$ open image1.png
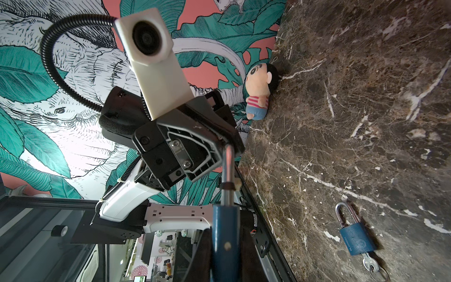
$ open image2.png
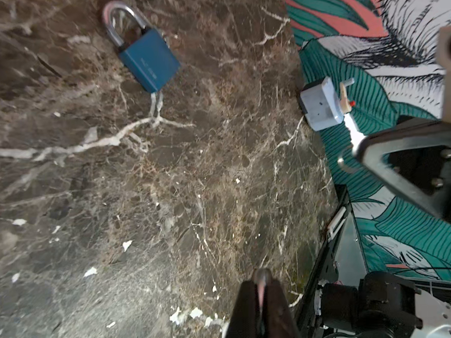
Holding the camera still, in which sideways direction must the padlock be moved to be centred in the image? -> right
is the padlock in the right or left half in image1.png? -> right
